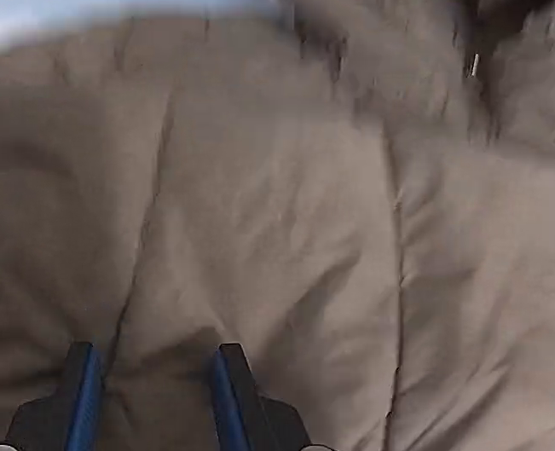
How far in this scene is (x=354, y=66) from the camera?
23.7 cm

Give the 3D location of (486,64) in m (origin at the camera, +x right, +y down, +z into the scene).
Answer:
(0.117, -0.084, 0.261)

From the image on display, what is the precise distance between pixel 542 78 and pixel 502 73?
0.074 feet

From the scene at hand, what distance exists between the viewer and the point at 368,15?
0.813ft

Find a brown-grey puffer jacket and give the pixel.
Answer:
(332,232)

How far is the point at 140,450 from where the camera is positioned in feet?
0.365

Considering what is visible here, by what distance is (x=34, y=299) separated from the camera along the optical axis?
12.1cm

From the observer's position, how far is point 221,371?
108 millimetres

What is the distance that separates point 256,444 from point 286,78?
0.164 meters

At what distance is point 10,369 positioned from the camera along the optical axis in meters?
0.115

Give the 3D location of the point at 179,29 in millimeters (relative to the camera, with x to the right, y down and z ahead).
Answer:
(-45, -97, 246)

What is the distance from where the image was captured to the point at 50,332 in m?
0.119

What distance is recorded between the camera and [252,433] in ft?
0.288

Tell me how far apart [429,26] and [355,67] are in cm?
5.7
